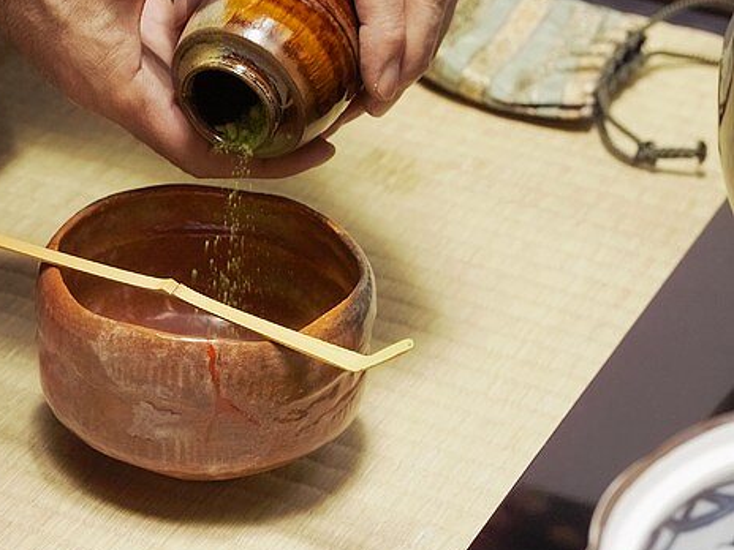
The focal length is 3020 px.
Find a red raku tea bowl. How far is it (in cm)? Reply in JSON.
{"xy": [187, 351], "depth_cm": 97.7}
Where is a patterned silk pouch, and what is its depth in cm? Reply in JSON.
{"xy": [551, 59], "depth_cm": 131.1}
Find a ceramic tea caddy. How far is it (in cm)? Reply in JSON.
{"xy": [271, 57], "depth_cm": 100.2}
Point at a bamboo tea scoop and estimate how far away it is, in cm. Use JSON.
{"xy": [177, 294], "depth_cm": 101.4}
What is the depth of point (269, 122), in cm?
102.4
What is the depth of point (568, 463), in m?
0.968
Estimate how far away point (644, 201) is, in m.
1.224
